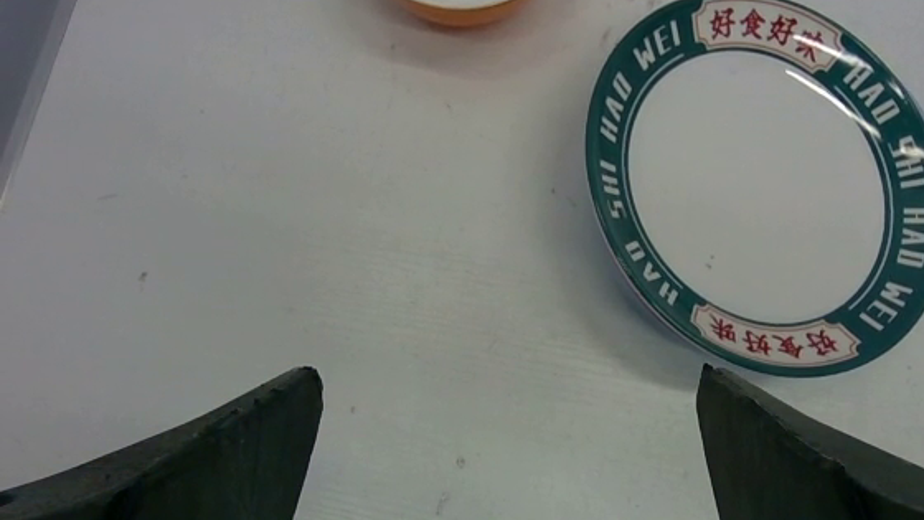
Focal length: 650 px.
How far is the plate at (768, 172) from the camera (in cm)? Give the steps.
Physical span ~ 19.8 cm
Edge pixels: (641, 21), (892, 347)
Span in the image = sqrt((892 - 641)**2 + (347 - 21)**2) = 411 px
Depth = focal length * physical span / span in the image = 650 * 19.8 / 411 = 31.3 cm
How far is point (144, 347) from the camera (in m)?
0.327
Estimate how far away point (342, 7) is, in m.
0.365
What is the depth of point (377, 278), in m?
0.341
